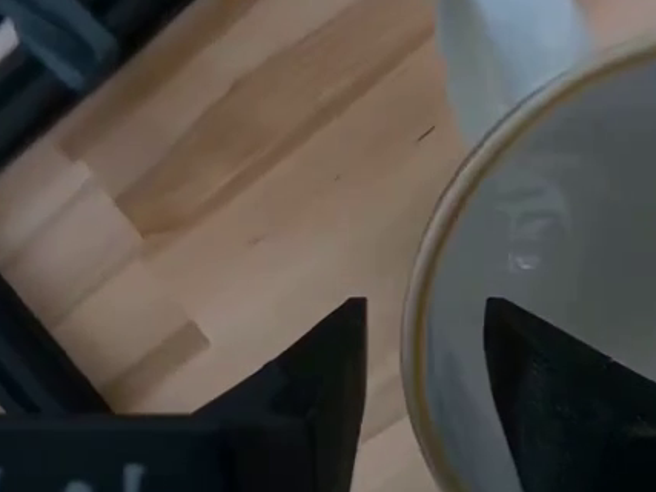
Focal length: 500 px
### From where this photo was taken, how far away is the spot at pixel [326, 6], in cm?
18.2 centimetres.

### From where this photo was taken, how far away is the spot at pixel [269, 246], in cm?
20.0 centimetres.

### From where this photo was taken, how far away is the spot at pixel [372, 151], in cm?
18.6 centimetres.

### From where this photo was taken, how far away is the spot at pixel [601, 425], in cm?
5.8 centimetres.

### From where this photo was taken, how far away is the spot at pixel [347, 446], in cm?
8.1 centimetres.

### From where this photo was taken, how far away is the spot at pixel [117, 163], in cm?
20.6 centimetres.

